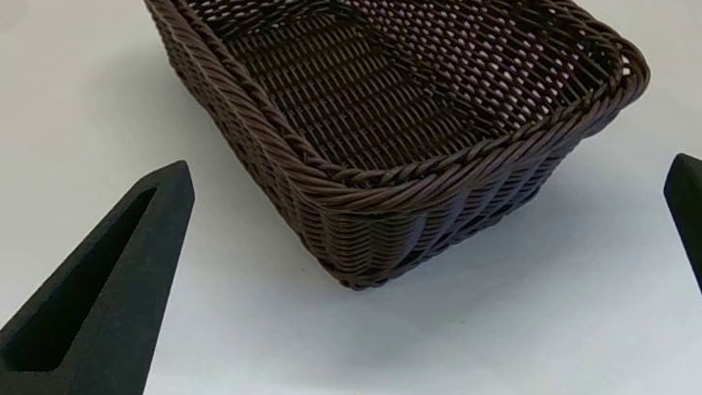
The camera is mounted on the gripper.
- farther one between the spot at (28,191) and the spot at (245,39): The spot at (245,39)
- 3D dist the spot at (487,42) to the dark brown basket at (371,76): 10 cm
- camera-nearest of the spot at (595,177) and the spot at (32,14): The spot at (595,177)
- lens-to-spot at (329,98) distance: 47 cm
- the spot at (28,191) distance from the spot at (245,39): 22 cm
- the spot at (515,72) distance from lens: 43 cm
